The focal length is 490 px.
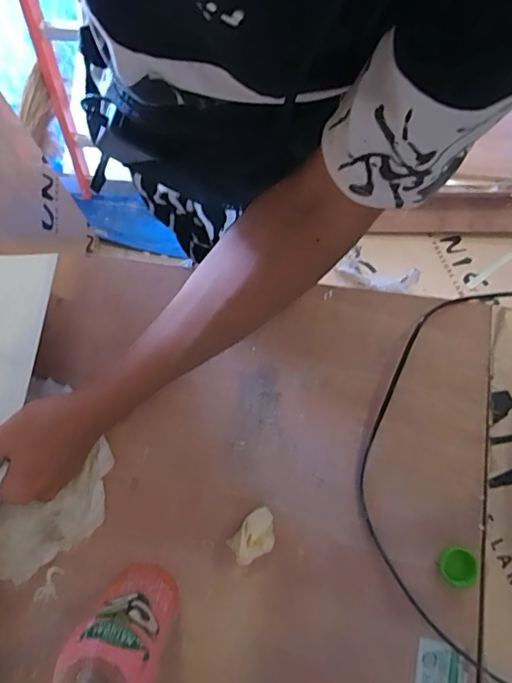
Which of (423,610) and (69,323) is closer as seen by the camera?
(423,610)

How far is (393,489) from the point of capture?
0.456 metres

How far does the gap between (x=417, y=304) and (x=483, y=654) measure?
31.0cm

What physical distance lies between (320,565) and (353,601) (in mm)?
41

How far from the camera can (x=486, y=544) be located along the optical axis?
0.451m

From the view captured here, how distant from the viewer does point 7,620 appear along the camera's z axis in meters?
0.420

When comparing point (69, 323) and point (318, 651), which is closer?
point (318, 651)

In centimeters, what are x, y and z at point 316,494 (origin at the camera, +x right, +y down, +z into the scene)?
(5.4, 13.9, 44.7)

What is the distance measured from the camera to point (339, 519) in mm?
446

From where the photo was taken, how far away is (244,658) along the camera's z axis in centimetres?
42.5

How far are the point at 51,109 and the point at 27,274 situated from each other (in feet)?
3.163

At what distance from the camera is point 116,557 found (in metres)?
0.434

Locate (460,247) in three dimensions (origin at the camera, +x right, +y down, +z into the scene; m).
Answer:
(0.576, -0.265, 1.417)

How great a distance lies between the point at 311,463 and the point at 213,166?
29.4cm

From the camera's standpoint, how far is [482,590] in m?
0.443

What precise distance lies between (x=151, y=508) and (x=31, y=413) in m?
0.140

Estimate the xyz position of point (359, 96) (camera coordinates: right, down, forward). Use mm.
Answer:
(53, -127, 258)

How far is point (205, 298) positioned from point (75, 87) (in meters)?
1.491

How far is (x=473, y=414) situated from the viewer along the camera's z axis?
472 millimetres

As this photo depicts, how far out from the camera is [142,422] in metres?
0.459
